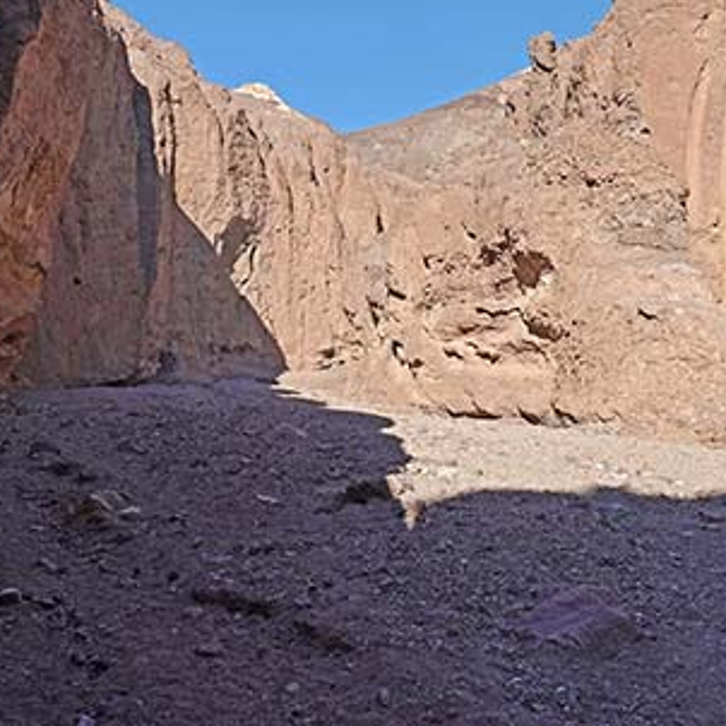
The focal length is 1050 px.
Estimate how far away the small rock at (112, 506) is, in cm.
514.1
